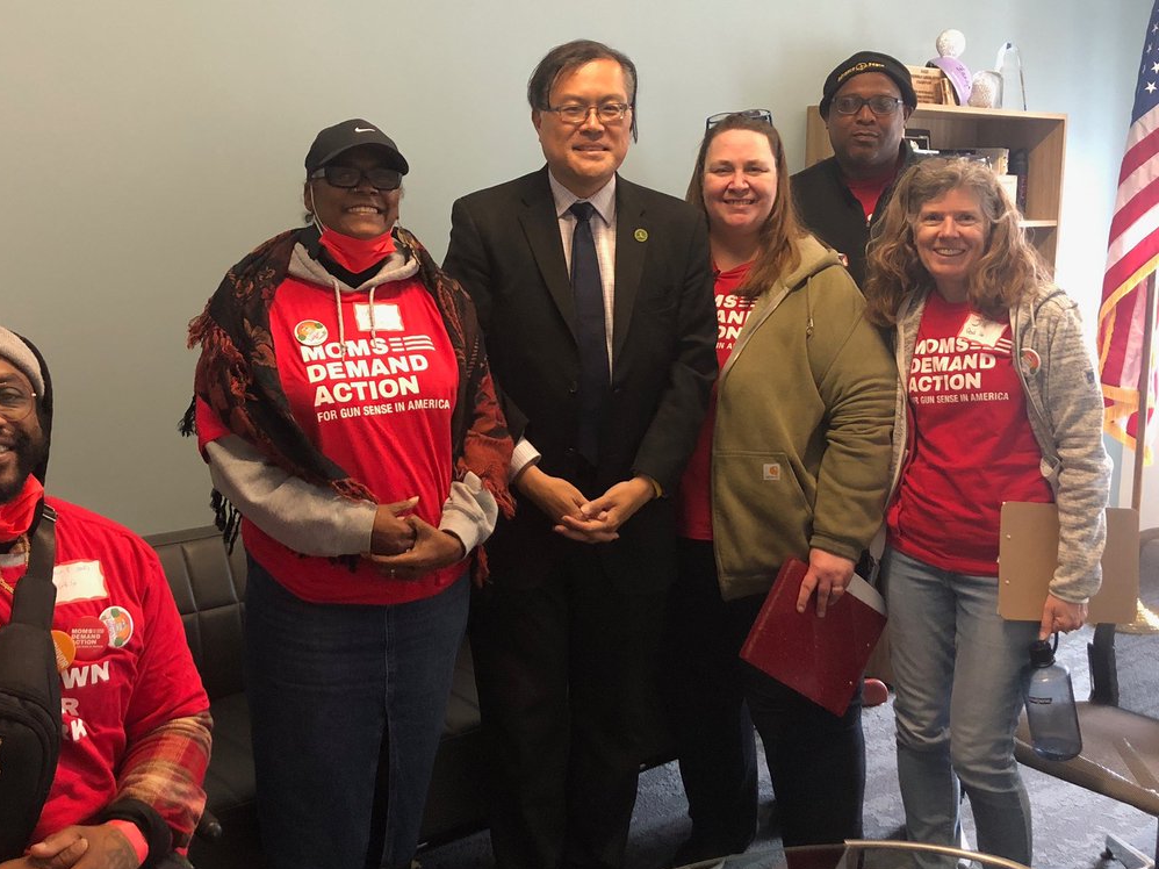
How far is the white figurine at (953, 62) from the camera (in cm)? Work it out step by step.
Edge pixels: (949, 28), (962, 105)
True size ~ 25.9 cm
Size in pixels = sqrt((962 - 949)**2 + (105 - 28)**2) = 78 px
Focal length ~ 1080 px
Depth = focal length * true size / size in pixels = 1080 * 25.9 / 78 = 358.6 cm
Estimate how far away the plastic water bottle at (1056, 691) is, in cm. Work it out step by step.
Edge pixels: (1040, 639), (1059, 761)
True size ~ 23.9 cm
Size in pixels = sqrt((1059 - 1040)**2 + (761 - 639)**2) = 123 px
Depth = focal length * true size / size in pixels = 1080 * 23.9 / 123 = 209.9 cm
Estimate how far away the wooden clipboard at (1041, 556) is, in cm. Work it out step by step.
Edge pixels: (998, 561), (1139, 561)
True size ~ 23.9 cm
Size in pixels = 1139 - 998 = 141 px
Depth = focal length * true size / size in pixels = 1080 * 23.9 / 141 = 183.1 cm
